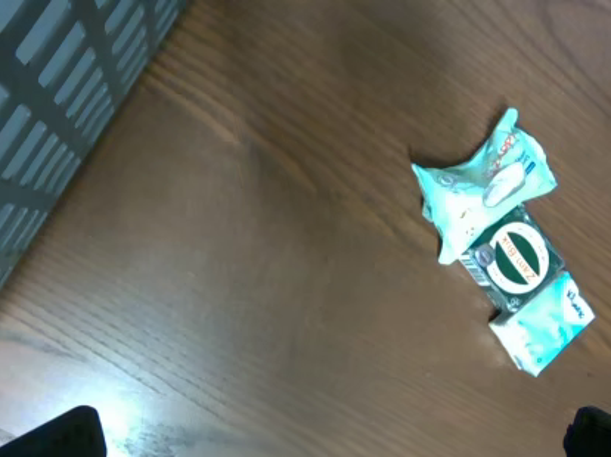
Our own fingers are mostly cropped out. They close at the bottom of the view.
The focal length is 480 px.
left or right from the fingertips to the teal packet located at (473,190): Right
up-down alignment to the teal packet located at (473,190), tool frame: 0.03 m down
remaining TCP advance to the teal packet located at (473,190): 0.27 m
